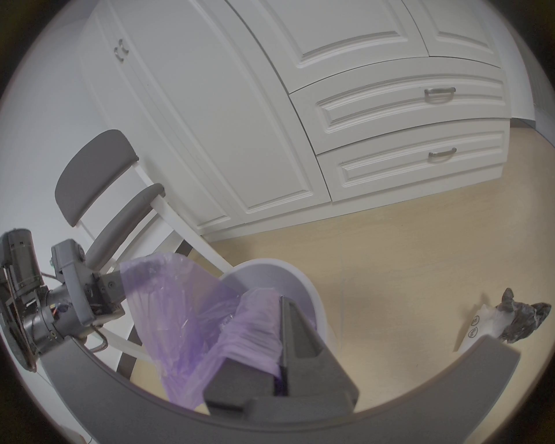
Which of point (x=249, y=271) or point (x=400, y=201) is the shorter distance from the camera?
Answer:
Point (x=249, y=271)
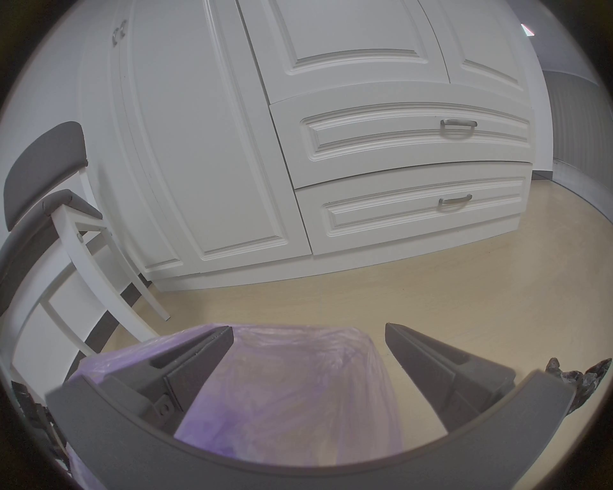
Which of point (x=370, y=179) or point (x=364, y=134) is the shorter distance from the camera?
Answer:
Point (x=364, y=134)
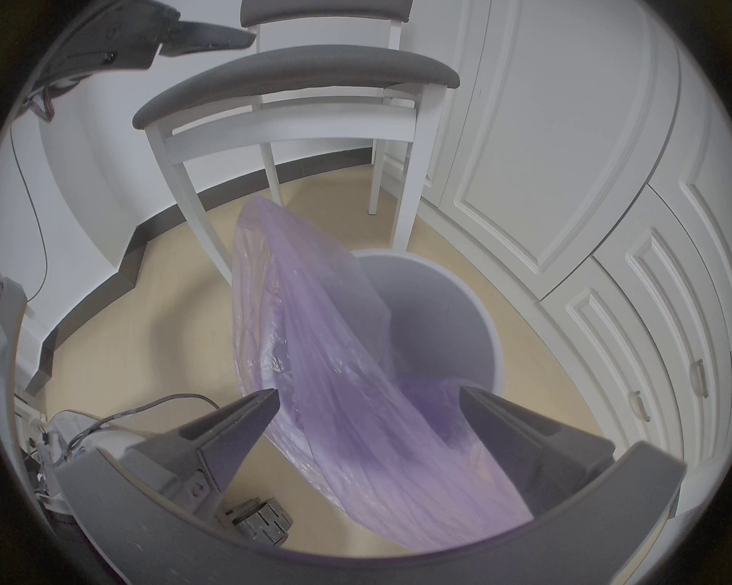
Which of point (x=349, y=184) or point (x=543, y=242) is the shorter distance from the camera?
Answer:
Point (x=543, y=242)
